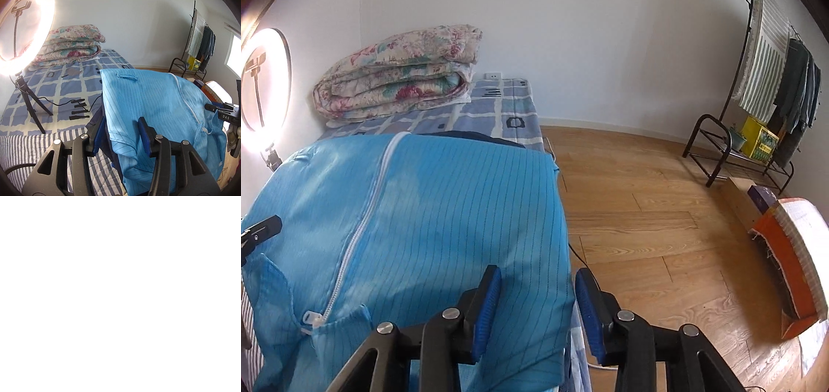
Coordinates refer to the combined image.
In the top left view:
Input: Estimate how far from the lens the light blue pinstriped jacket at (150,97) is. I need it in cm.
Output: It's 15.0cm away.
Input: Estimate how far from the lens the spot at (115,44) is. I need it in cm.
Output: It's 120.2cm away.
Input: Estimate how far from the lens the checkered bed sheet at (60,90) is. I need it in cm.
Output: It's 41.6cm away.
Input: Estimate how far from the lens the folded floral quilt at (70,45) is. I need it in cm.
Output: It's 58.2cm away.
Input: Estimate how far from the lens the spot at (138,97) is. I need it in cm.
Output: It's 13.9cm away.
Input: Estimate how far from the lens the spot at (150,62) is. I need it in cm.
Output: It's 161.1cm away.
